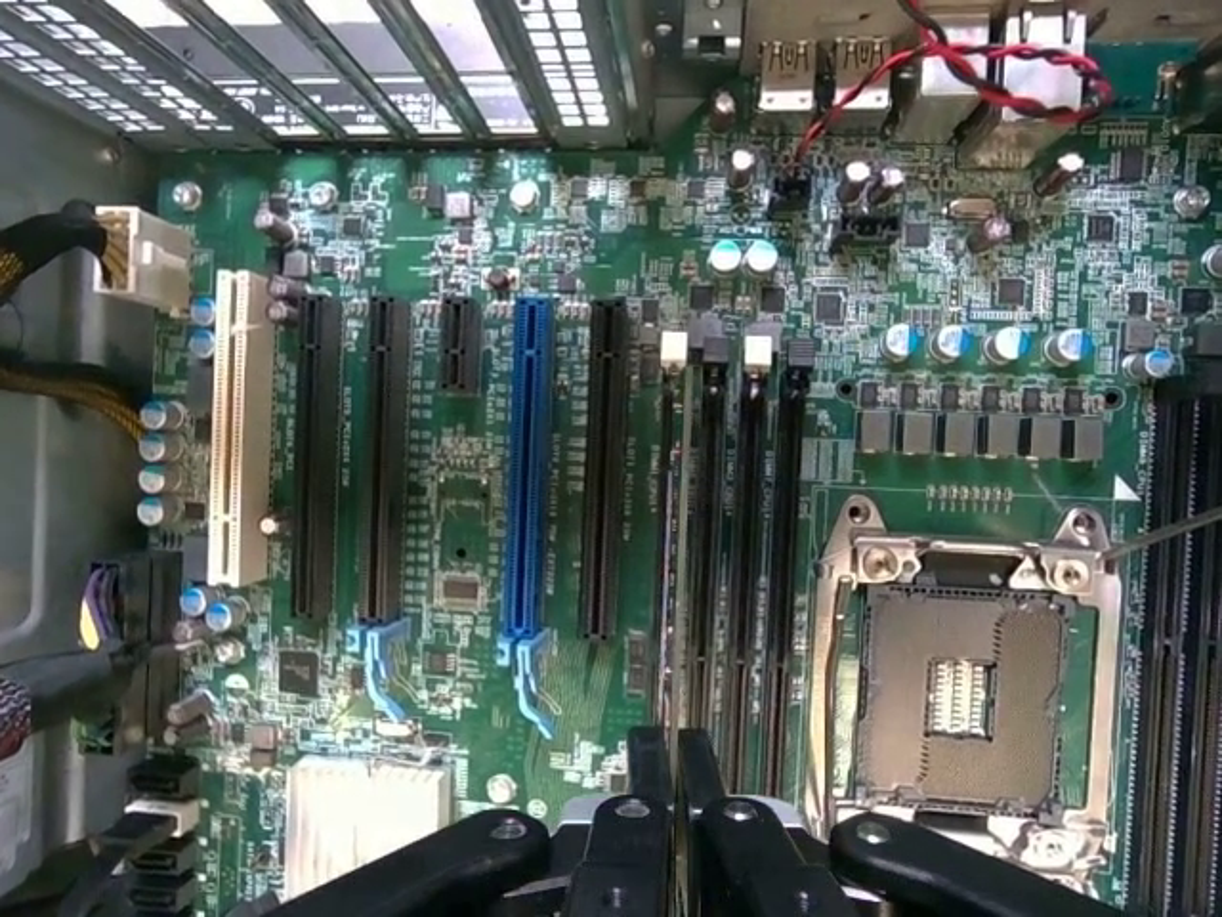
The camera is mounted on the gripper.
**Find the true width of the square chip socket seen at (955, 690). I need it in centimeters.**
Around 4.7 centimeters

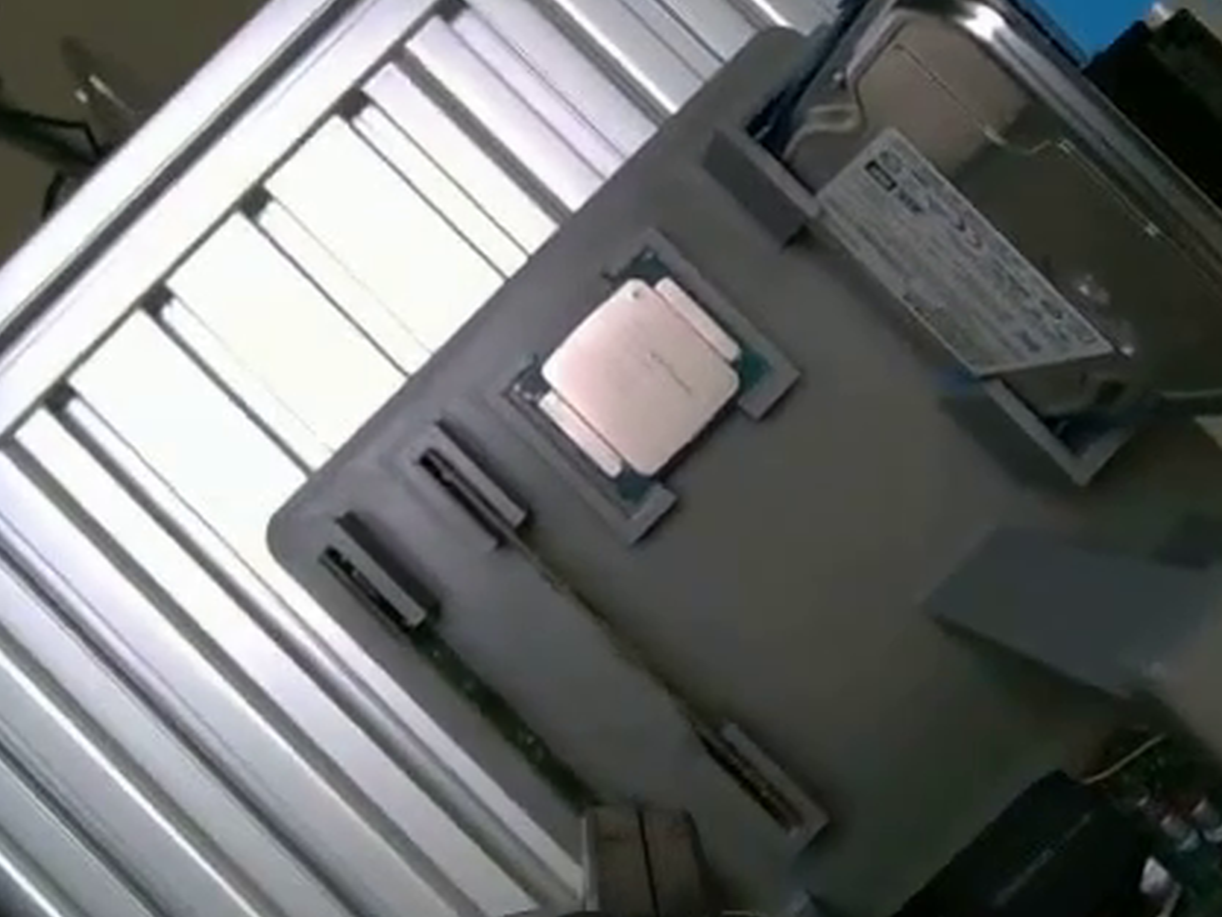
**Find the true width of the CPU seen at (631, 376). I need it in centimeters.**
Around 5.0 centimeters

